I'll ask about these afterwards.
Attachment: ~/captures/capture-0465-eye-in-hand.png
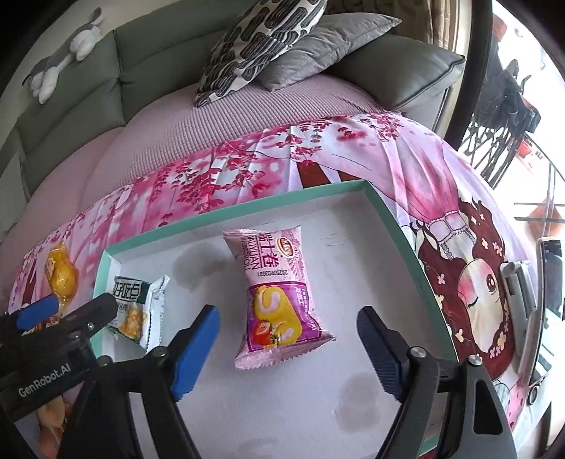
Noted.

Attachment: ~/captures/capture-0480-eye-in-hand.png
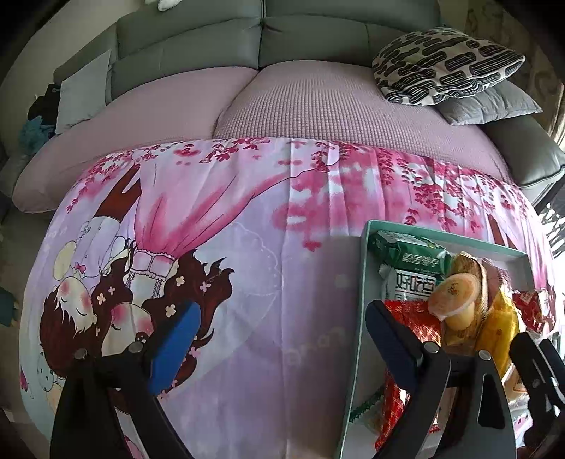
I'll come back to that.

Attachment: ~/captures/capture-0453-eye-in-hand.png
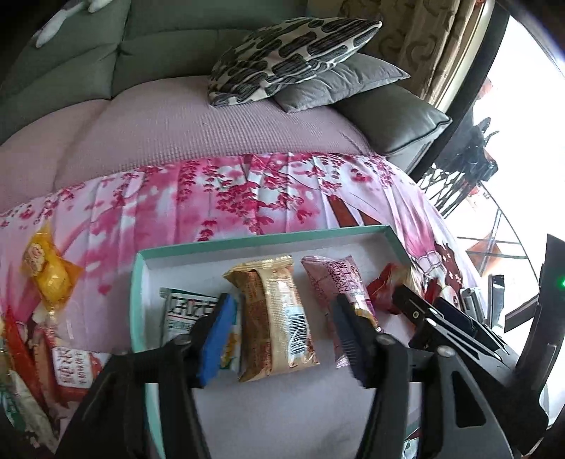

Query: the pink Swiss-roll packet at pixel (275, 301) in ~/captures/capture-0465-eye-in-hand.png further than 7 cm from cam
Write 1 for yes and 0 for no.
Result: 1
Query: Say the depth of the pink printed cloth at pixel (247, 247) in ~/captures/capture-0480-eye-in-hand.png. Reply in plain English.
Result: The depth is 21.5 cm.
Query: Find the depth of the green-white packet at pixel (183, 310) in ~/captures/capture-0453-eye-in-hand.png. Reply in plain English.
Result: Approximately 14.8 cm.
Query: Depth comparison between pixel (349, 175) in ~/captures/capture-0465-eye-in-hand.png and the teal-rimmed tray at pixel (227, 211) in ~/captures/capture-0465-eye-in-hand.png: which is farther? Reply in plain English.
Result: Pixel (349, 175) in ~/captures/capture-0465-eye-in-hand.png.
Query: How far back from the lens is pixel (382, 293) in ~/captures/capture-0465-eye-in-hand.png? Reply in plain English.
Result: Estimated at 16.2 cm.
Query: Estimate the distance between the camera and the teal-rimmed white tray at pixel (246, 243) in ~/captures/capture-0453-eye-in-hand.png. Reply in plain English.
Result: Somewhere near 20.3 cm.
